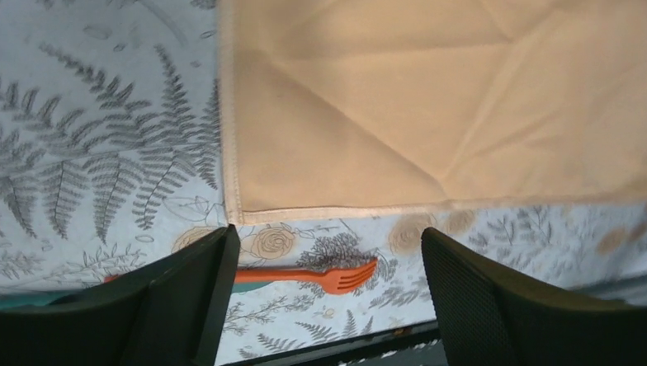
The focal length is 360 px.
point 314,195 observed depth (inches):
8.8
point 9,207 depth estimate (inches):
6.8
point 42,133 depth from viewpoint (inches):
6.4
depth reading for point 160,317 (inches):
3.3
